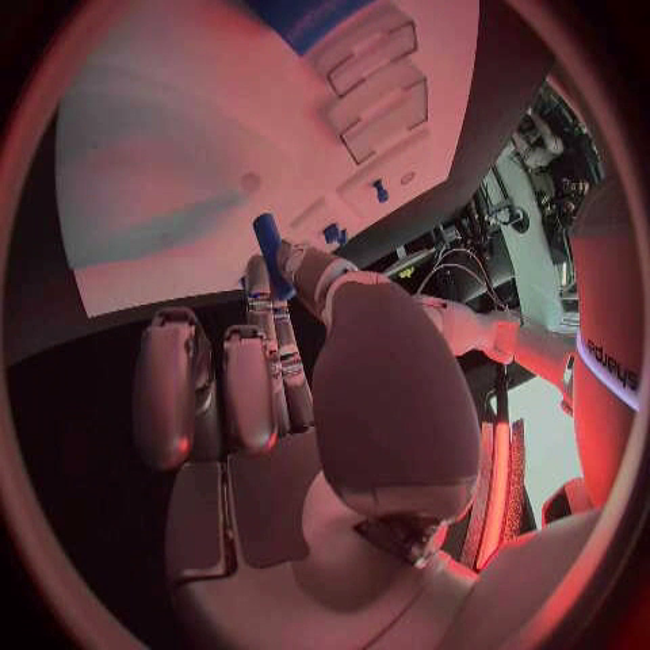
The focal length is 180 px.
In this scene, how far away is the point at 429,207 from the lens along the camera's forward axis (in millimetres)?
361

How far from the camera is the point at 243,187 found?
123mm

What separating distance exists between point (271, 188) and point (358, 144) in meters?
0.079

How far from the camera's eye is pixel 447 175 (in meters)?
0.230

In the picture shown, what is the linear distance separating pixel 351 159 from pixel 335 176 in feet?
0.074

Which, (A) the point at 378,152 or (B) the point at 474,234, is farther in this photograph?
(B) the point at 474,234

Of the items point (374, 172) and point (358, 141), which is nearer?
point (358, 141)

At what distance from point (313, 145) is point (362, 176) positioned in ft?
0.248

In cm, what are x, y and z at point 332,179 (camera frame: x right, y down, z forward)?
(1.2, -11.8, 16.3)

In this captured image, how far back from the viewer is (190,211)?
0.112 meters

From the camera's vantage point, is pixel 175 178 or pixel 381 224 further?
pixel 381 224

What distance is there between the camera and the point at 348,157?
143 mm

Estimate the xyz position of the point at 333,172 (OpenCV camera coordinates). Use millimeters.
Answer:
(13, -119, 155)

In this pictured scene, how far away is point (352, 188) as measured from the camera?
0.187 meters

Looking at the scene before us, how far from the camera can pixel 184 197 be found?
0.320ft

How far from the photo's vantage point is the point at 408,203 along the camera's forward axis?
0.297 metres

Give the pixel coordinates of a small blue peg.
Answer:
[264, 234]

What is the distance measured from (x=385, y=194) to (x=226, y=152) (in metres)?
0.167
